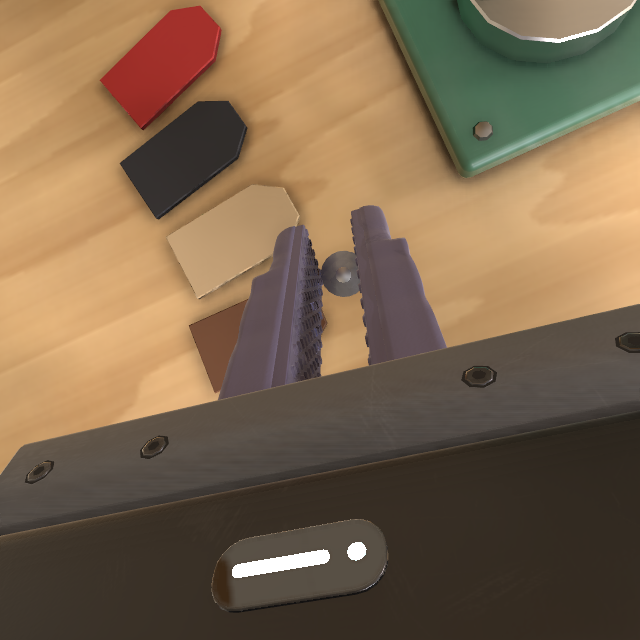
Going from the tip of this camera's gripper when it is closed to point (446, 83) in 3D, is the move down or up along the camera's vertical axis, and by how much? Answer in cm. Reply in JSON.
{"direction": "up", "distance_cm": 8.7}

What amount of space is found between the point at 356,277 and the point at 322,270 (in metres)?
0.014

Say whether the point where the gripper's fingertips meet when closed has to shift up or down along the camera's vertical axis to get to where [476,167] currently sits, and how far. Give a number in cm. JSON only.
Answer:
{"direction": "up", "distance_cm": 4.6}

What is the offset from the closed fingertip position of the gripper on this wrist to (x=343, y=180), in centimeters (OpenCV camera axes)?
(0.7, -4.7, 7.5)

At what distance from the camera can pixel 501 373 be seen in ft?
0.220

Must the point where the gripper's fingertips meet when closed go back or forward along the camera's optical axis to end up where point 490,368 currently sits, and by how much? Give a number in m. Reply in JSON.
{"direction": "back", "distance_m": 0.115}

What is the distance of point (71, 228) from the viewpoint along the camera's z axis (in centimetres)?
28.2

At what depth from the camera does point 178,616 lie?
0.163ft

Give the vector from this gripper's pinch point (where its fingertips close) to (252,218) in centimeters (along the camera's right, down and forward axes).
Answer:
(-4.3, -2.7, 7.8)

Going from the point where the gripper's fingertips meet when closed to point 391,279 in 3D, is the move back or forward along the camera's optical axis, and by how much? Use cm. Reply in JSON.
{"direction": "back", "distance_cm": 6.3}

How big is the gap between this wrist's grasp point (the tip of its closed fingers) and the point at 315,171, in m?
0.094

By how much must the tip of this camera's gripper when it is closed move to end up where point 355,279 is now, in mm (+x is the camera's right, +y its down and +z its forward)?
(8, 12, 3)

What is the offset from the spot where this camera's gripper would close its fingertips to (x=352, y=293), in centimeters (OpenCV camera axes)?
(0.7, 1.8, 0.5)

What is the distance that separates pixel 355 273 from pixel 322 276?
0.042 ft

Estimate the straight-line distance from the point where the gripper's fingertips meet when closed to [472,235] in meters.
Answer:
0.098

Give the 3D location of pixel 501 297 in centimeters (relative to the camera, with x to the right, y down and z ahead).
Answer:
(9.2, -1.1, 24.4)

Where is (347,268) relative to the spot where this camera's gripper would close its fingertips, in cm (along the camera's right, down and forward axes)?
(0.4, 0.9, 0.1)

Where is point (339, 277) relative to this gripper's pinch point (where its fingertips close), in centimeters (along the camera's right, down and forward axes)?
(0.1, 1.2, 0.1)

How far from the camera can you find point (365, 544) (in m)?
0.050

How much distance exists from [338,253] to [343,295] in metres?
0.016
